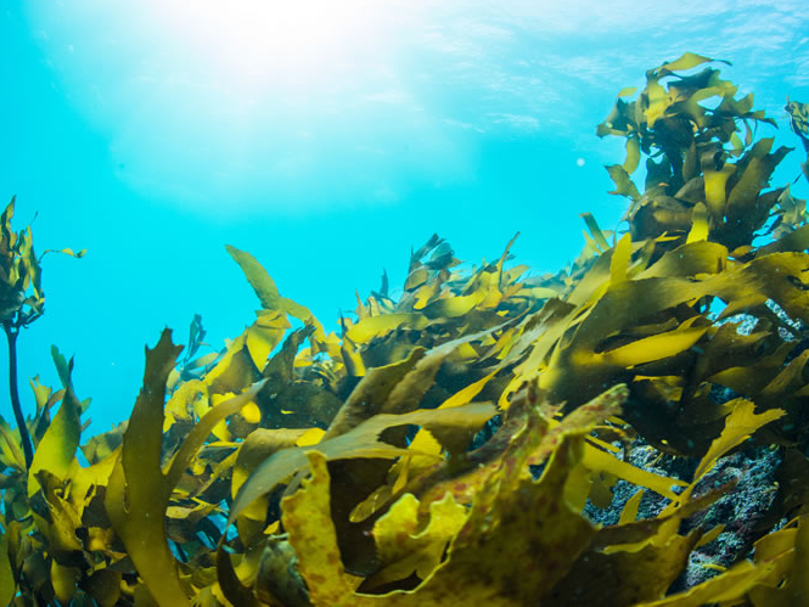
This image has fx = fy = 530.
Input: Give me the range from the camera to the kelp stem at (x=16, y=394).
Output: 118.5cm
